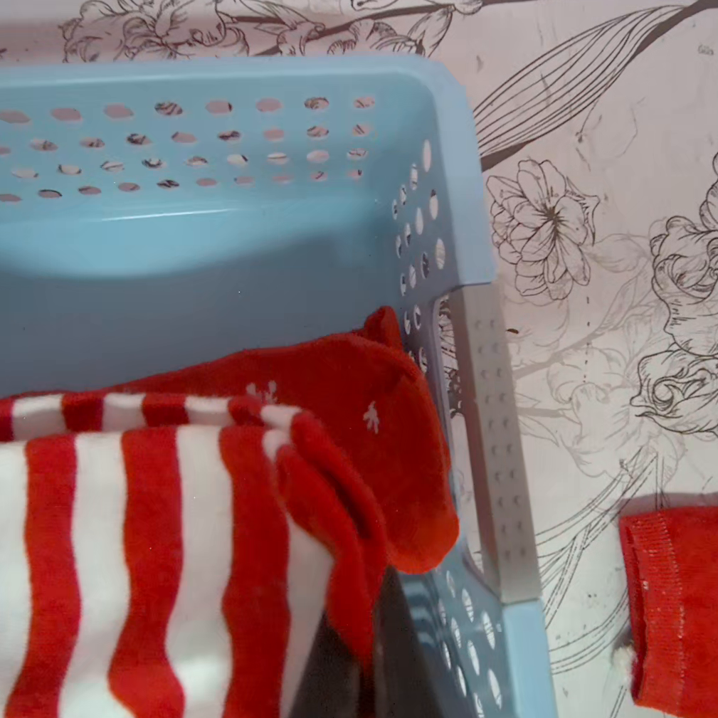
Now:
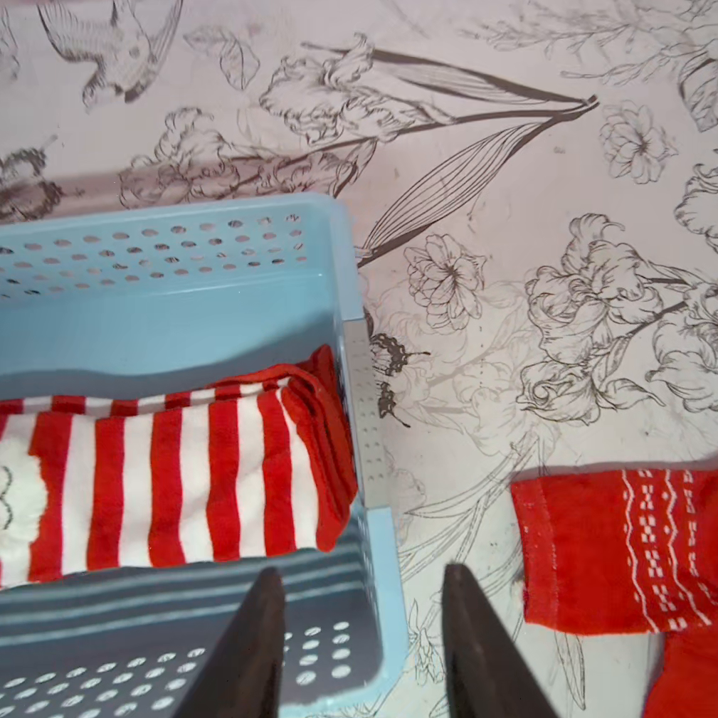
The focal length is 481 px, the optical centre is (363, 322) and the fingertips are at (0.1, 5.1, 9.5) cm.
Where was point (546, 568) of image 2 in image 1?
[669, 637]
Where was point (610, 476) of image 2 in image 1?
out of view
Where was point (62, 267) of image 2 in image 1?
out of view
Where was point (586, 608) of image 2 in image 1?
[717, 689]
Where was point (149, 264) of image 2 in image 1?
[113, 169]
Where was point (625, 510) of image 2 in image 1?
out of view
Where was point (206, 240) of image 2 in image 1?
[212, 132]
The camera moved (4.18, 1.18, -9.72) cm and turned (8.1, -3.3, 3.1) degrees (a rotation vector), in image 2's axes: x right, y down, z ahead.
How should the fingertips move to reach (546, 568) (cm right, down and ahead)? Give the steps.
Match in image 1: (669, 637)
Lens distortion: small
Without the rotation = (669, 637) rotated by (-8.1, 3.3, -3.1) degrees = (770, 741)
Shift in x = 770 - 546 = 224 px
Pixels from centre = 770 - 363 = 407 px
Depth = (focal length * move right - pixels from centre * move ahead) / shift = (481 * 4.18 - 407 * (-9.72)) / 224 = (2010.58 - (-3956.04)) / 224 = 5966.62 / 224 = 26.6 cm
Right of the camera: about 10.2 cm
Down from the camera: about 12.7 cm
Offset = (right, down, depth) - fingertips = (10.2, 12.7, 26.6) - (0.1, 5.1, 9.5) = (10.1, 7.6, 17.1) cm
If I closed now, would that point be between the fingertips? no
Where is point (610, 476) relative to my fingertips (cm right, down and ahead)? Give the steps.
Match in image 1: out of view, so can't triangulate
Estimated depth: about 28.8 cm
Right of the camera: about 14.9 cm
Down from the camera: about 8.6 cm
Offset = (right, down, depth) - fingertips = (14.9, 8.6, 28.8) - (0.1, 5.1, 9.5) = (14.8, 3.5, 19.3) cm
If I closed now, would that point be between the fingertips? no
